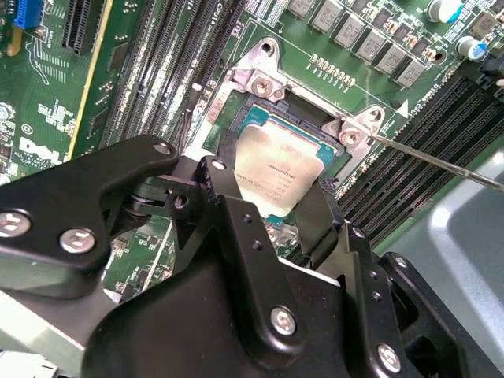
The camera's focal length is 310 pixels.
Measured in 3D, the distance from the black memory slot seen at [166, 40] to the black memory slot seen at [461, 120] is 13cm.
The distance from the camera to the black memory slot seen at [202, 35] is 12cm.
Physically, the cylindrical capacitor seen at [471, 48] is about 1cm in length.
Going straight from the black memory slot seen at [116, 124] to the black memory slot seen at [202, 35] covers 6cm.
